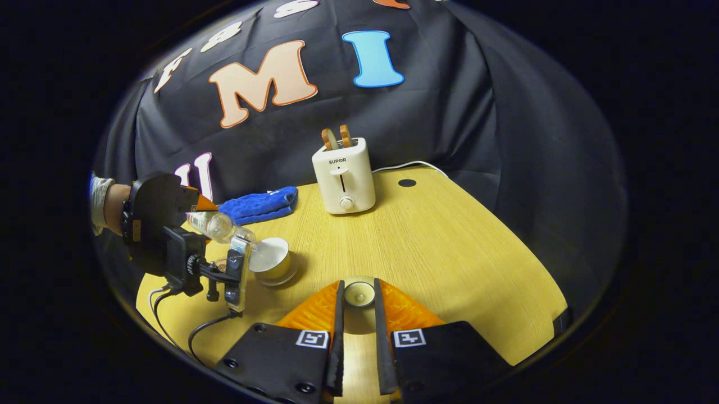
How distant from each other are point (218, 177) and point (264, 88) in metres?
0.462

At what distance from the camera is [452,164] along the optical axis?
600 millimetres

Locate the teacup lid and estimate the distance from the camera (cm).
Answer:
(359, 293), 12.5 cm

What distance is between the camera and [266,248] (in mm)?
281

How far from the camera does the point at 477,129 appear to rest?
1.632 ft

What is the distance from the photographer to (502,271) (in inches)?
7.68

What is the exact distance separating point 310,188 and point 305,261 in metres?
0.398

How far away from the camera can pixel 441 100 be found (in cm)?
45.8

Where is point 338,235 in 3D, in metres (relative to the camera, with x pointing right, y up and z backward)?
(-0.045, -0.067, -0.366)

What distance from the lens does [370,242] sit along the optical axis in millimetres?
331

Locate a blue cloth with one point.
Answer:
[260,206]

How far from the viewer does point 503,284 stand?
0.174 metres

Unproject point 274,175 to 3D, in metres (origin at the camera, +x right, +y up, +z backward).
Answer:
(-0.343, 0.145, -0.647)

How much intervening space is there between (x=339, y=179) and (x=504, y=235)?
14.30 inches

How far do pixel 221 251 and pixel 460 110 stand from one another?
89.4cm

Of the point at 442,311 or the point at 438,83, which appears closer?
the point at 442,311

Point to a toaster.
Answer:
[343, 176]

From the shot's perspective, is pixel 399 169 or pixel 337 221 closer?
pixel 337 221

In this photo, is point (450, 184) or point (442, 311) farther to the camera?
point (450, 184)

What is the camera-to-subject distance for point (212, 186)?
1.943ft
